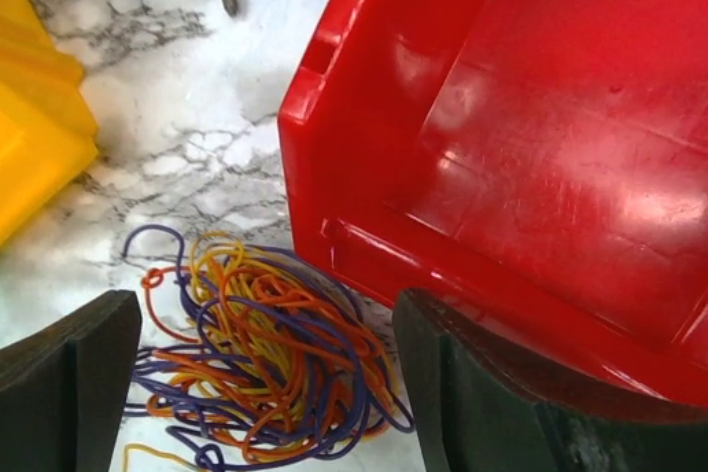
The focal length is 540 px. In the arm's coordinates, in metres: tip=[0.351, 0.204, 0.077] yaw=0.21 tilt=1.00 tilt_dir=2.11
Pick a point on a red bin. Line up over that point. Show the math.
Red bin: at (531, 132)
Where the gripper would land: (340, 290)
Offset right in the image: about 0.067 m
Offset up in the image: about 0.052 m
Image right, in the arm's axes = (cos(yaw), sin(yaw)) = (cos(0.21), sin(0.21)) = (0.978, 0.208)
Image up, in the arm's axes = (-sin(yaw), cos(yaw)) = (-0.208, 0.978)
Move = offset right * image right + offset up * image up = 0.067 * (0.978, 0.208) + 0.052 * (-0.208, 0.978) = (0.055, 0.065) m
New position = tip + move = (0.351, 0.204) + (0.055, 0.065) = (0.406, 0.269) m
Distance to move = sqrt(0.055^2 + 0.065^2) = 0.085 m
Lined up already (within 0.02 m)? 0.085 >= 0.02, so no
